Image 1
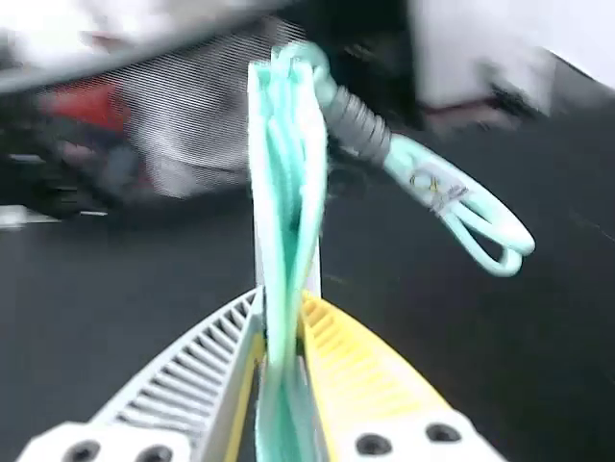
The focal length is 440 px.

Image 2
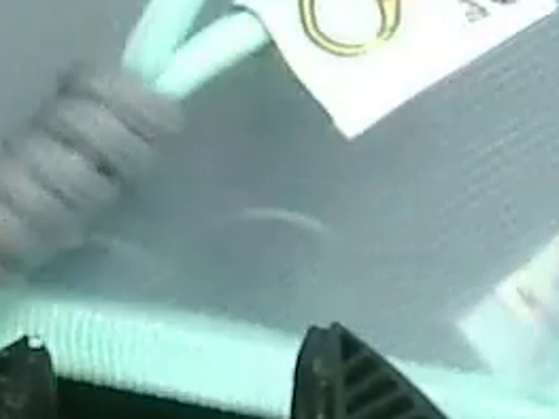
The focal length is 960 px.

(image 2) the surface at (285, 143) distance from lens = 16.8 cm
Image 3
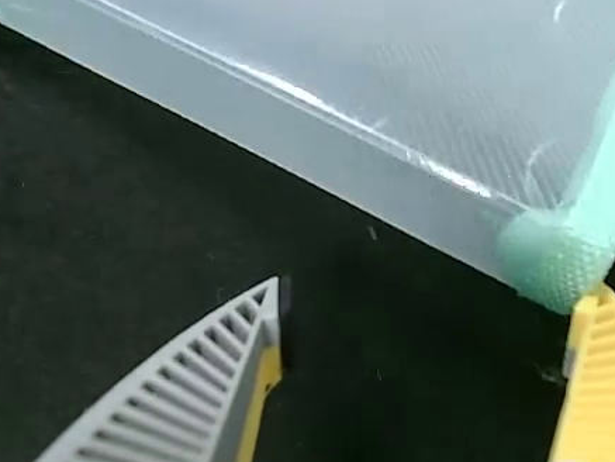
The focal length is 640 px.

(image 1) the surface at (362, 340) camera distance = 10.4 cm
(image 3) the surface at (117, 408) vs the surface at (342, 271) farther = the surface at (342, 271)
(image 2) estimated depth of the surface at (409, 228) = 17.4 cm
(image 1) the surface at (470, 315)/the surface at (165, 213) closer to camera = the surface at (470, 315)
